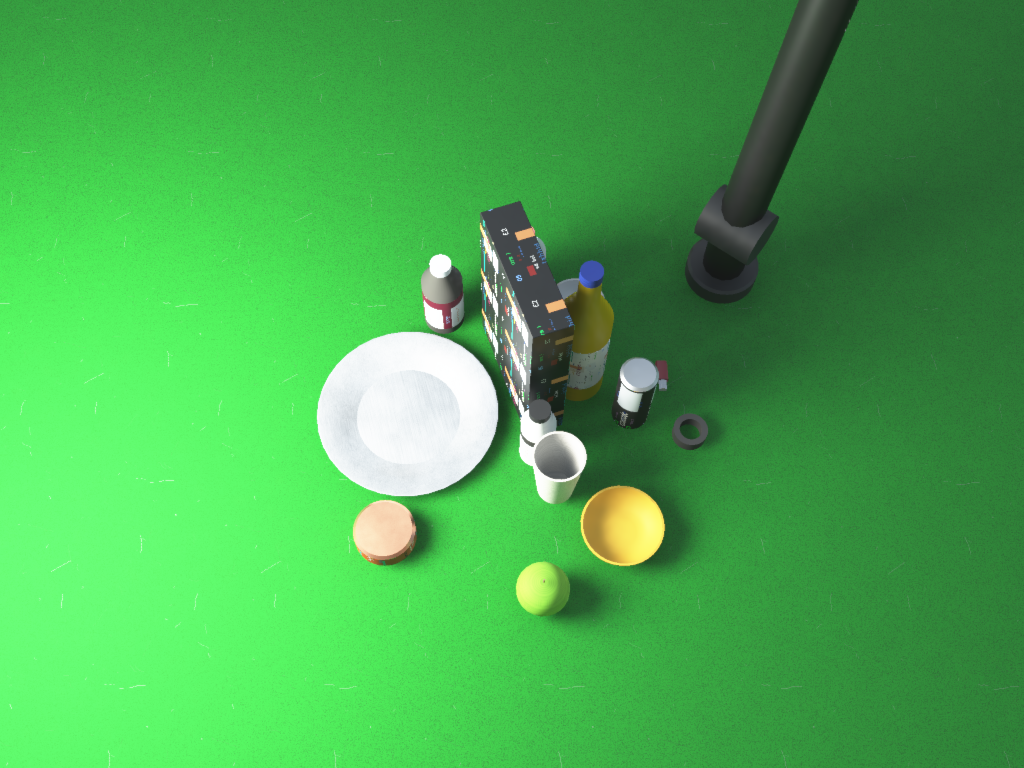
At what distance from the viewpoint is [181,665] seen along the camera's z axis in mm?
1486

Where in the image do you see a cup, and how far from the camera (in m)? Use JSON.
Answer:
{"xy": [557, 464], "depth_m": 1.590}

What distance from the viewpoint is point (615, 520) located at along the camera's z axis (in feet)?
5.174

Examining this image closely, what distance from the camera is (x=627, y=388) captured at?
1.529 metres

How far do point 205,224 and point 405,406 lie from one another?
457mm

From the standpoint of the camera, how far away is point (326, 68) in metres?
1.929

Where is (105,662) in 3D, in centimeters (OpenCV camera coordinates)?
(-53.4, 36.6, 148.7)

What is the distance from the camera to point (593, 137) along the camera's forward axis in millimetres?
1872

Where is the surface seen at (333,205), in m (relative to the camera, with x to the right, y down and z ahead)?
(-0.285, -0.285, 1.806)

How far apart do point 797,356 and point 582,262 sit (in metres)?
0.358

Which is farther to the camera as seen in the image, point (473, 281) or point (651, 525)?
point (473, 281)

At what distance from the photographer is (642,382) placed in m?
1.526

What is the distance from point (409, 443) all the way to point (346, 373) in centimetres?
14.3

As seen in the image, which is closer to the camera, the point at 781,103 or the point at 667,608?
the point at 781,103

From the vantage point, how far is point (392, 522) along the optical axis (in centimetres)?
153.9

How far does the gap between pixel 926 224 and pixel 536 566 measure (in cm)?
86.0

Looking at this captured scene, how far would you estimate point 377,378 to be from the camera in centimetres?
166.8

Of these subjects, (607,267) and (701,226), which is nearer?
(701,226)
